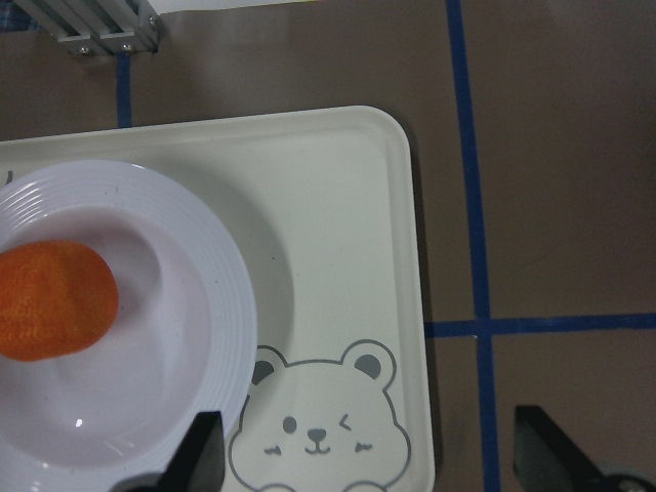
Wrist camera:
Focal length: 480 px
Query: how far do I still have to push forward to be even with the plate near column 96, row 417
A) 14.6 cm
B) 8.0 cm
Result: A
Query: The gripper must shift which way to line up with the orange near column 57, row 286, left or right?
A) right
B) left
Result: B
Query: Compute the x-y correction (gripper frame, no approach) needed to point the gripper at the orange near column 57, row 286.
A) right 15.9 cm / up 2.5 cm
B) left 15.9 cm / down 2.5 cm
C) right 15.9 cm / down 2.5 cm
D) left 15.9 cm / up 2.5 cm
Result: D
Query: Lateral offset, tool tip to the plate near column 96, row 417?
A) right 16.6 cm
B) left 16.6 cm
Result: B
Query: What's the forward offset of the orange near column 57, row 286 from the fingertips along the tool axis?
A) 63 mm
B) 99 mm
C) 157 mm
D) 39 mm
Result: B
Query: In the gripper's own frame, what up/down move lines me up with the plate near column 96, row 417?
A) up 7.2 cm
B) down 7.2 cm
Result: B
